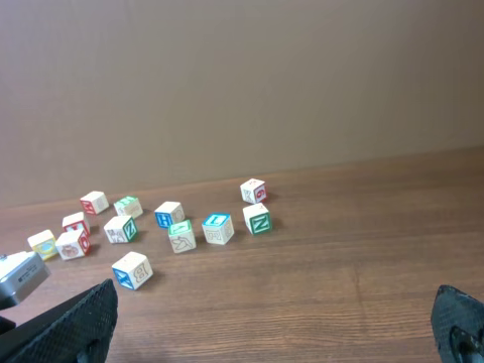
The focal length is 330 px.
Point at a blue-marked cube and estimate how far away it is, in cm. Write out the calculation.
Pixel: (169, 213)
Edges: (157, 218), (182, 210)
Span in the image = sqrt((182 - 157)**2 + (218 - 210)**2) = 26 px
Real span ~ 3.9 cm
Distance = focal length * real span / span in the image = 330 * 3.9 / 26 = 49.5 cm
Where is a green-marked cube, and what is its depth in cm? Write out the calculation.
Pixel: (256, 213)
Edges: (254, 205), (261, 233)
Span in the image = sqrt((261 - 254)**2 + (233 - 205)**2) = 29 px
Real span ~ 4.1 cm
Distance = focal length * real span / span in the image = 330 * 4.1 / 29 = 46.7 cm
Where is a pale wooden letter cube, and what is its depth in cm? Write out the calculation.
Pixel: (41, 241)
Edges: (38, 234), (50, 257)
Span in the image = sqrt((50 - 38)**2 + (257 - 234)**2) = 26 px
Real span ~ 3.9 cm
Distance = focal length * real span / span in the image = 330 * 3.9 / 26 = 49.5 cm
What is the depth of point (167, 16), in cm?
52.4
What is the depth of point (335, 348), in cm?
28.0
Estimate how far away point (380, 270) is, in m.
0.356
